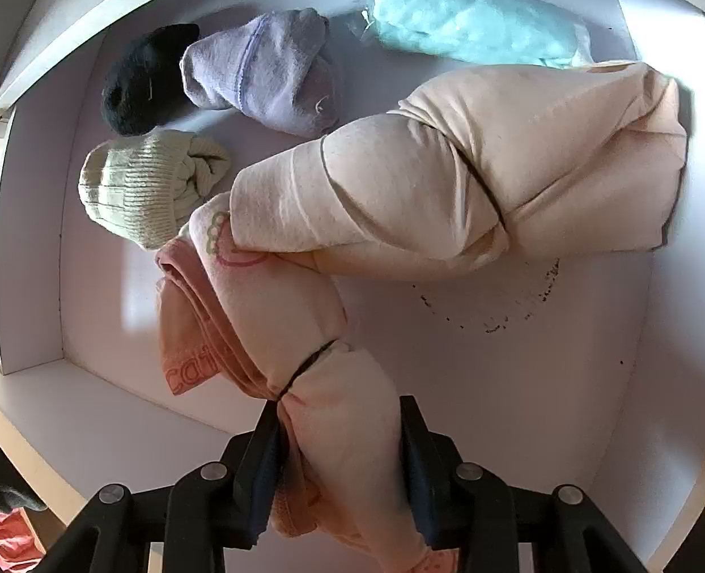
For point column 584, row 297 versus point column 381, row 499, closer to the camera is point column 381, row 499.
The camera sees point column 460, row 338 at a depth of 16.1 cm.
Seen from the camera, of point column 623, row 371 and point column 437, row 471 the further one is point column 623, row 371.
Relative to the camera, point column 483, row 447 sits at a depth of 15.8 cm.
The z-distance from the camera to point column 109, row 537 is 4.4 cm.
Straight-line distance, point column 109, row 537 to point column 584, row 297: 19.3 cm.
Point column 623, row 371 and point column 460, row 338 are 9.2 cm apart.
